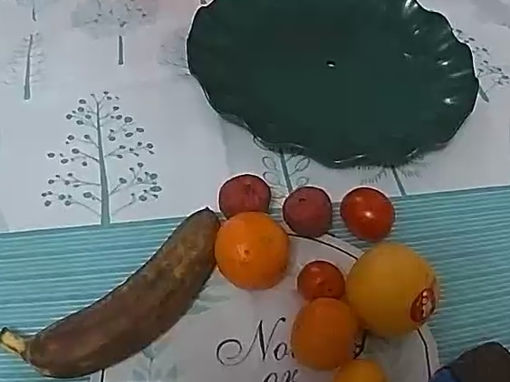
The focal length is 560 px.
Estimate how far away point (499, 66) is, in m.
0.449
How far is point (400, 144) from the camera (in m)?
0.381
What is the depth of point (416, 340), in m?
0.311
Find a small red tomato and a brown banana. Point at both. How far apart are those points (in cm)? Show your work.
Small red tomato: pixel (369, 214), depth ≈ 33.7 cm
Brown banana: pixel (142, 309), depth ≈ 30.1 cm
Gap across the image ≈ 14.7 cm
Depth gap = 33.7 - 30.1 = 3.6 cm
Straight-line distance = √(gap across the image² + depth gap²) = √(14.7² + 3.6²) = 15.1 cm
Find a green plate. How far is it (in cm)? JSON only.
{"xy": [338, 71], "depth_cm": 43.6}
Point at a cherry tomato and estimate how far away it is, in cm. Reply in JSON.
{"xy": [318, 281], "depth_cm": 31.4}
